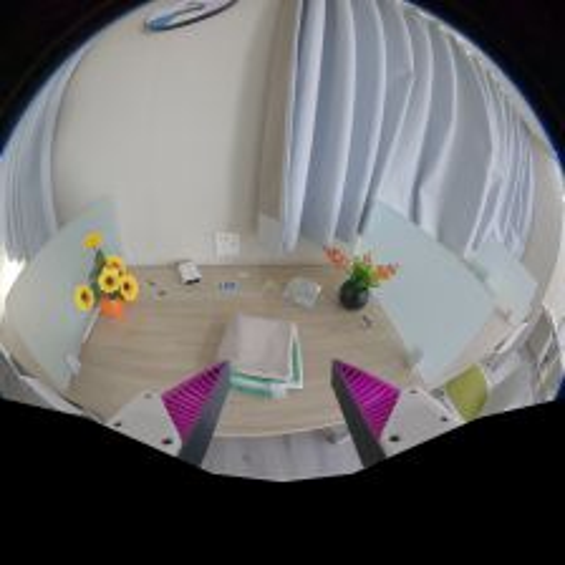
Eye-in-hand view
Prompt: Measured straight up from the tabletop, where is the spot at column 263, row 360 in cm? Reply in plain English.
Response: Relative to the tabletop, the height of the spot at column 263, row 360 is 2.3 centimeters.

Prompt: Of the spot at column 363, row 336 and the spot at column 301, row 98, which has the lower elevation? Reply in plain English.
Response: Of the spot at column 363, row 336 and the spot at column 301, row 98, the spot at column 363, row 336 is lower.

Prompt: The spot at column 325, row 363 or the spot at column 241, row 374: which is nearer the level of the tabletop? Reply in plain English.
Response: The one that's lower is the spot at column 325, row 363.

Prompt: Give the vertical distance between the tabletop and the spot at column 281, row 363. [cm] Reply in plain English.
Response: The spot at column 281, row 363 is 2.2 centimeters above the tabletop.

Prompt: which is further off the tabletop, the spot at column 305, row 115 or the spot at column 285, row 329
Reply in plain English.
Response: Of the spot at column 305, row 115 and the spot at column 285, row 329, the spot at column 305, row 115 is higher.

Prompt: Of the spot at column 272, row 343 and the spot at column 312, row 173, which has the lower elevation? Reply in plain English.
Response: Of the spot at column 272, row 343 and the spot at column 312, row 173, the spot at column 272, row 343 is lower.

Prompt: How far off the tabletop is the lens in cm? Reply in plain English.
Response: The camera is 47.7 centimeters above the tabletop.

